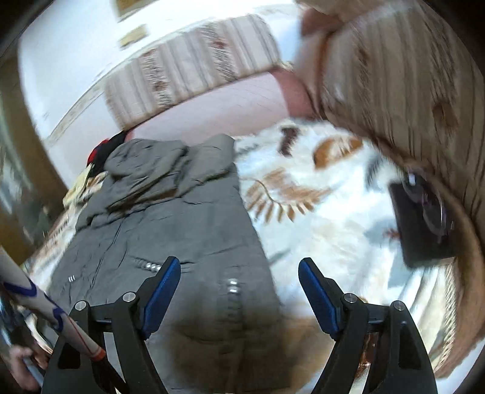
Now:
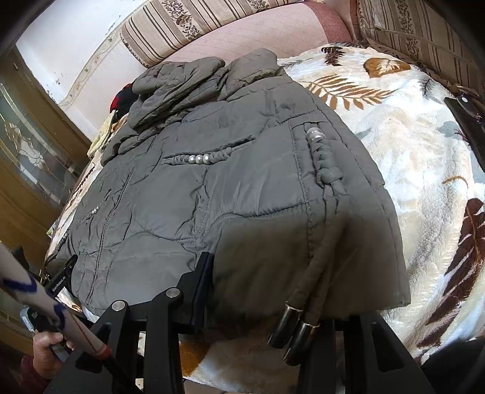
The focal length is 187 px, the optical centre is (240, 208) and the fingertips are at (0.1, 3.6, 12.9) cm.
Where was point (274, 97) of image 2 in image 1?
[213, 218]
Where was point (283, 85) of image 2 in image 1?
[226, 201]
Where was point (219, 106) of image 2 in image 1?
[173, 209]
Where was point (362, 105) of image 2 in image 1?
[294, 215]
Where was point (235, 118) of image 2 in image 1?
[183, 233]
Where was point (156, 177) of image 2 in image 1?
[123, 273]
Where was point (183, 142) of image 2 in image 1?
[143, 245]
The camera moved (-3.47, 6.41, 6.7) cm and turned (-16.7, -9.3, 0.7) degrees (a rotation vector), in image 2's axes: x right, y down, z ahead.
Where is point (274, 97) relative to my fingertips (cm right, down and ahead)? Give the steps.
Same point in image 1: (213, 218)
Lens distortion: too large to triangulate
Estimated depth ~ 18.3 cm
Right of the camera ~ 3.9 cm
Down from the camera ~ -12.8 cm
From the fingertips = (right, down, depth) - fingertips = (3.9, -12.8, 18.3) - (0.1, 3.6, 12.9) = (3.8, -16.4, 5.4) cm
Between the fingers? no
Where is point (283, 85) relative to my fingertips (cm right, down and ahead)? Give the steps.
Same point in image 1: (226, 201)
Lens distortion: too large to triangulate
Estimated depth ~ 19.5 cm
Right of the camera ~ 5.5 cm
Down from the camera ~ -15.7 cm
From the fingertips = (right, down, depth) - fingertips = (5.5, -15.7, 19.5) - (0.1, 3.6, 12.9) = (5.4, -19.3, 6.6) cm
Between the fingers? no
